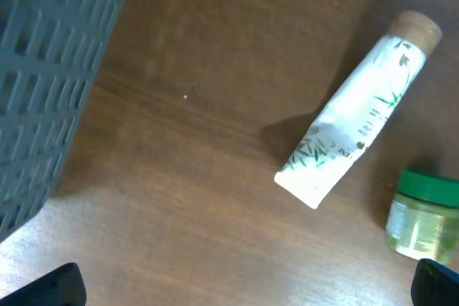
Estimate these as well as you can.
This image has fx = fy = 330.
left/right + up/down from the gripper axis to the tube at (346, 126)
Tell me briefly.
Move the gripper 0.10 m right and 0.04 m down.
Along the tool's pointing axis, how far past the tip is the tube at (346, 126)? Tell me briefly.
Looks like 0.25 m.
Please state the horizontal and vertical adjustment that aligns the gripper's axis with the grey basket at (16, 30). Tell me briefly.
It's 0.13 m left and 0.06 m up.
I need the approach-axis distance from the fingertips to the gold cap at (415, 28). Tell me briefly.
0.26 m in the pointing direction.
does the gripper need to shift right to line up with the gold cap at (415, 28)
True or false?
true
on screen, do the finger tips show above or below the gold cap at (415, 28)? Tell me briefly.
In the camera image, the finger tips are below the gold cap at (415, 28).
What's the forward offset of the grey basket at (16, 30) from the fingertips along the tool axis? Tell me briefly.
Around 0.12 m to go.
